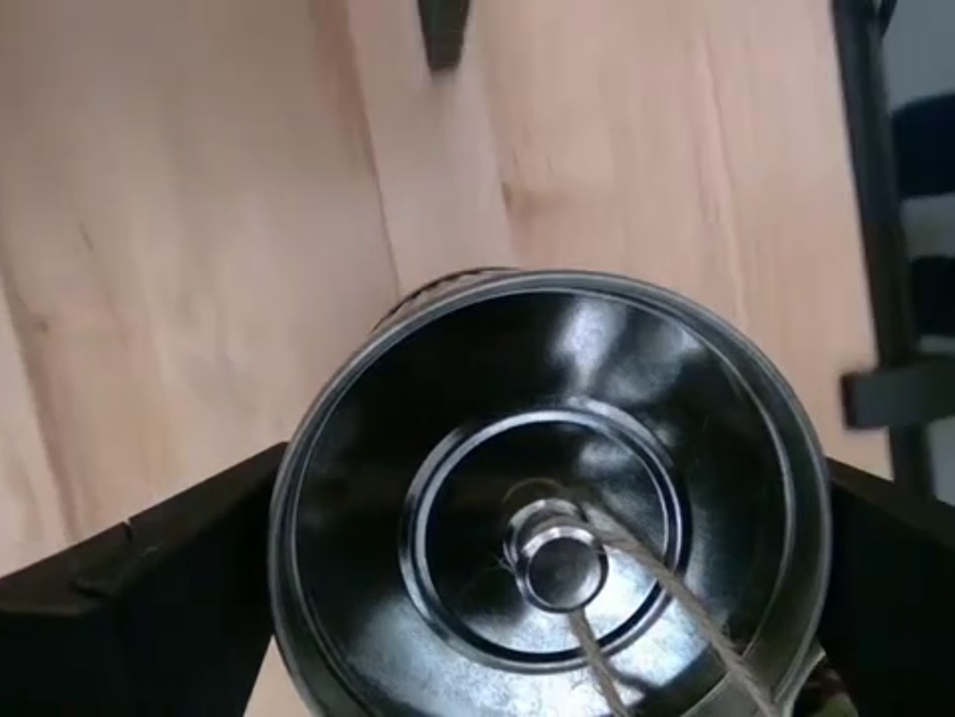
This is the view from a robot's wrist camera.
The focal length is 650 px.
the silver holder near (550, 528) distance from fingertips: 2.9 cm
